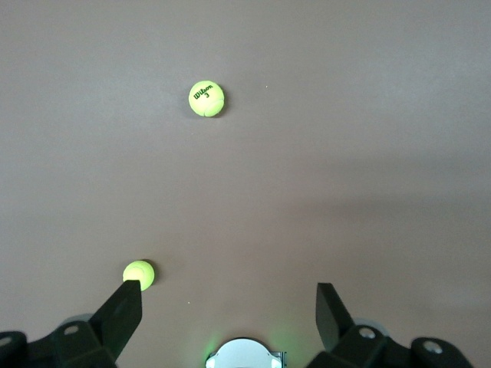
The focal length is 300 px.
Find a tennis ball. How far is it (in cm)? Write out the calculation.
Pixel: (207, 99)
Edge pixels: (206, 80), (206, 116)
Span in pixels = 116 − 80 = 36 px
Actual span ≈ 6.6 cm
Distance from the camera = focal length × actual span ÷ span in pixels = 300 × 6.6 ÷ 36 = 55.0 cm
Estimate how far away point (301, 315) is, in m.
0.72
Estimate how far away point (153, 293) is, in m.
0.71
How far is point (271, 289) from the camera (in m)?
0.70
